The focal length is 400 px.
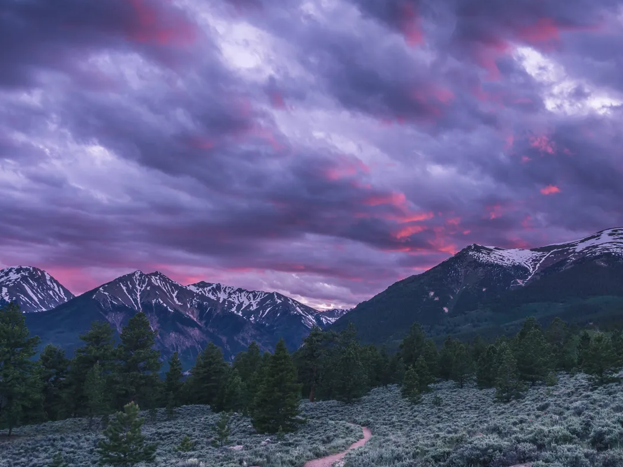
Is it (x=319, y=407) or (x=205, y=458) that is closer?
(x=205, y=458)

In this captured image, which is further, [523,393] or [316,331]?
[316,331]

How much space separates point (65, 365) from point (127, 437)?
122 ft

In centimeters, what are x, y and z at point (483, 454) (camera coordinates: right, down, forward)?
(666, 860, 1551)

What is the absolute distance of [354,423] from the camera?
43943mm

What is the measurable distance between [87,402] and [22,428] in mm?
8681

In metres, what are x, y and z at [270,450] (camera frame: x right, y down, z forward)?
(-2.68, 14.53, 27.12)

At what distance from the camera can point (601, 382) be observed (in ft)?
136

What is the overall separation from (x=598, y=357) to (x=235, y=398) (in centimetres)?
4410

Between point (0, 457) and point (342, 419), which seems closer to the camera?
point (0, 457)

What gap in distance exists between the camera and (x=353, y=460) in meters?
19.0

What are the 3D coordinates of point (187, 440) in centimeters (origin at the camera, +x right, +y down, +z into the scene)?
(-1009, 1697, 3337)

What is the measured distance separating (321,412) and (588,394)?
101 feet

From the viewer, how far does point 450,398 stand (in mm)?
52373

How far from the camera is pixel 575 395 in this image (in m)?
35.3

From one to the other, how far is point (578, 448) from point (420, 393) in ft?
153

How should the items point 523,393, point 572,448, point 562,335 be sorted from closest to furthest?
1. point 572,448
2. point 523,393
3. point 562,335

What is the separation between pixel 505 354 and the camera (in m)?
47.6

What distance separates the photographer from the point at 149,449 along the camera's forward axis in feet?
98.5

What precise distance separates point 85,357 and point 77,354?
1.96m

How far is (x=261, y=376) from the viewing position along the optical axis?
4731cm

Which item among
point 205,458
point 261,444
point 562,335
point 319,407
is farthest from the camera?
point 562,335

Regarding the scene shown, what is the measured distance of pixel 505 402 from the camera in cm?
4332
